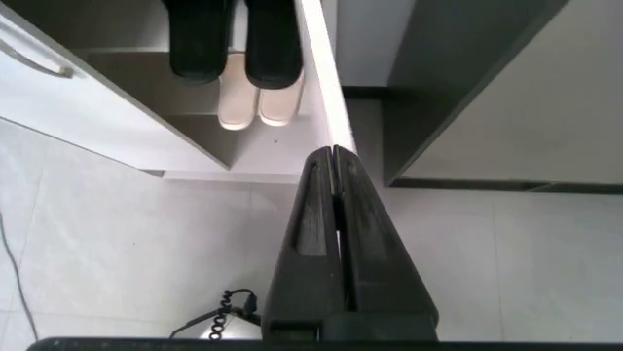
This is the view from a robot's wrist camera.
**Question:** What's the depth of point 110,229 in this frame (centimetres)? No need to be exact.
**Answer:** 108 centimetres

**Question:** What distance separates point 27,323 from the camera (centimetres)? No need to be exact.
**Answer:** 107 centimetres

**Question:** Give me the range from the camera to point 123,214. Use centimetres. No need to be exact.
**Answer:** 108 centimetres

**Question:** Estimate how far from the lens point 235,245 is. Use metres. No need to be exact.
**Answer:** 1.05 metres

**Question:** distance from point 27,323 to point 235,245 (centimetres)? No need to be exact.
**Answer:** 76 centimetres

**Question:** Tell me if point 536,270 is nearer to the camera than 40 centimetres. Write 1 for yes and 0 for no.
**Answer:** 0

